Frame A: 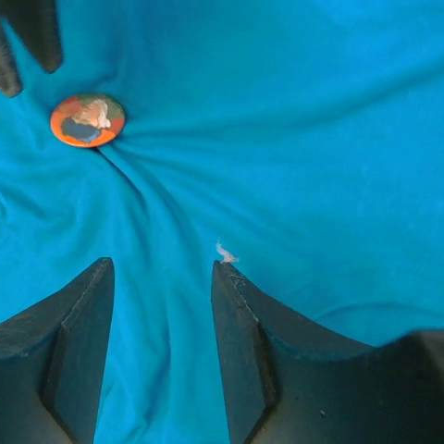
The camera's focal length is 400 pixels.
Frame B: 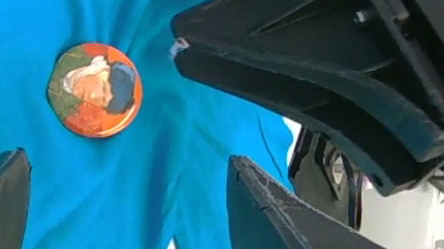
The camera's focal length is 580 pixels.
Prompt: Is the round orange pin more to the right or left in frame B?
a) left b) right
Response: a

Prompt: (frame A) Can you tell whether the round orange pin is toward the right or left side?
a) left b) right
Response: a

